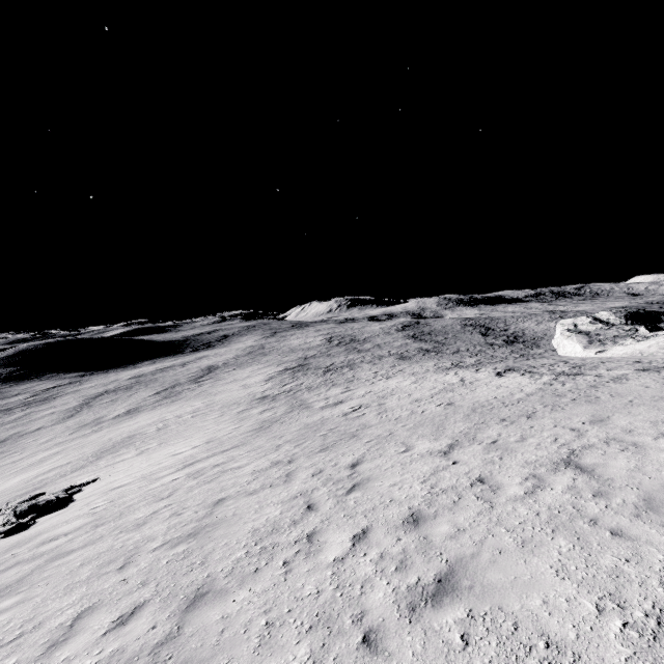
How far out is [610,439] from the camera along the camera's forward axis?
8883 mm

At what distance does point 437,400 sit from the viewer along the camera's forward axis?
61.7 feet

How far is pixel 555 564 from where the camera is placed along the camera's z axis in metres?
4.71

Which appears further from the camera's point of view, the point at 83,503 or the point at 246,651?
the point at 83,503

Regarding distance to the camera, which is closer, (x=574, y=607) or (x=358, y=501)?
(x=574, y=607)

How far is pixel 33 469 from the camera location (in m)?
28.8

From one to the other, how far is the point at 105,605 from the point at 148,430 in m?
30.1

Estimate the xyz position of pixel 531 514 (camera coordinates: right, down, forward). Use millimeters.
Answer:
(3656, 3333, 6078)

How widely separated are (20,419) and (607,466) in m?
71.4

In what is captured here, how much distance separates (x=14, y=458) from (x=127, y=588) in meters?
42.5

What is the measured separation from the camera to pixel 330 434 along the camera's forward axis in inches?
597

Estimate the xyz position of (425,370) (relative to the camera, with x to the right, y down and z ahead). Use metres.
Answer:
(10.46, 4.33, 36.97)

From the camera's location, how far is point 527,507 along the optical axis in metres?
6.30

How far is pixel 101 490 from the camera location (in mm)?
14820

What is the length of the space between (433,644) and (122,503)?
11720 mm

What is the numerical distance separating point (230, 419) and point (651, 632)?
87.2 feet

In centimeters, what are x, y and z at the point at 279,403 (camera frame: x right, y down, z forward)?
(-483, 655, 3059)

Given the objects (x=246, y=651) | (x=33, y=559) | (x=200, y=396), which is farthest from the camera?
(x=200, y=396)

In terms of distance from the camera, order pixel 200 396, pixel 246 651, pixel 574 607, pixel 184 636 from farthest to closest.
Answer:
1. pixel 200 396
2. pixel 184 636
3. pixel 246 651
4. pixel 574 607

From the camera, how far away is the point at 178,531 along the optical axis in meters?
8.18

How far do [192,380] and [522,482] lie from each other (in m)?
58.9

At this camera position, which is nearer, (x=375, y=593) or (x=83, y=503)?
(x=375, y=593)

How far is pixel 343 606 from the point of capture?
4.73 m
